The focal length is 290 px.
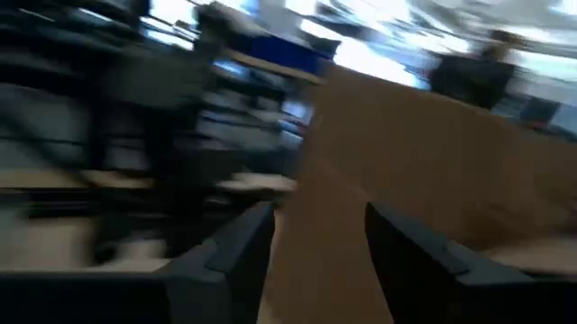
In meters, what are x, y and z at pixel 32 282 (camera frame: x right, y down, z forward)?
(-0.029, 0.014, 0.033)

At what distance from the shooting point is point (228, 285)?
0.186 ft

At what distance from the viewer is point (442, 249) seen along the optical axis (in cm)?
6.7

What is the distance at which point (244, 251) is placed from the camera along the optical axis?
2.66 inches

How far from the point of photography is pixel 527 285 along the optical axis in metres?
0.04

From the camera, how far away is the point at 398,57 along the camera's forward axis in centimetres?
298.3

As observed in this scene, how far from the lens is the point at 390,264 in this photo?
0.273ft

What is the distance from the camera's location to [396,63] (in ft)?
9.76

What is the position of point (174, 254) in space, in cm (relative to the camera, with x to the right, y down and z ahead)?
(-11.1, 8.8, 28.2)

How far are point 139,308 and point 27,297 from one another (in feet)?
0.04

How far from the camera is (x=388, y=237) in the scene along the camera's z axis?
0.09 m

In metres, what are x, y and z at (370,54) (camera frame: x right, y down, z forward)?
(0.839, -1.118, 2.985)

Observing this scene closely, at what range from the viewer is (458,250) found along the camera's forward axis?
67 mm
